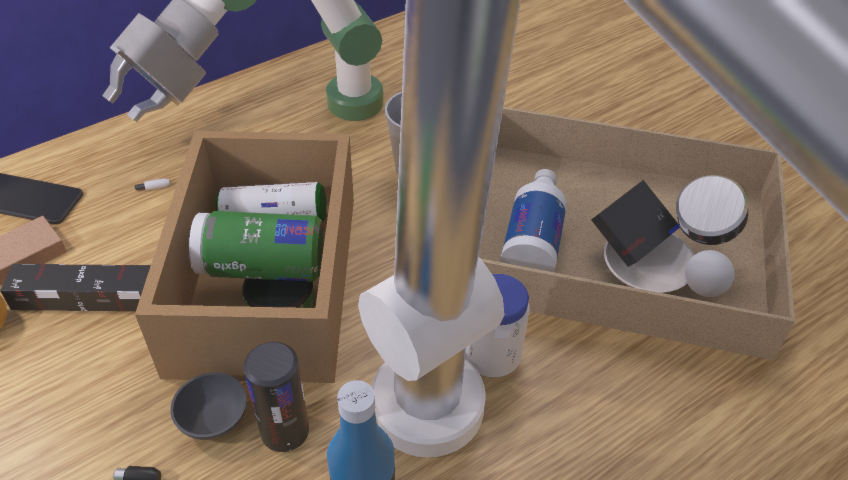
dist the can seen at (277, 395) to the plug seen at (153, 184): 0.480m
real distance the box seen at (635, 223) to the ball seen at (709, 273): 0.115m
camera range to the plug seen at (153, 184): 1.147m
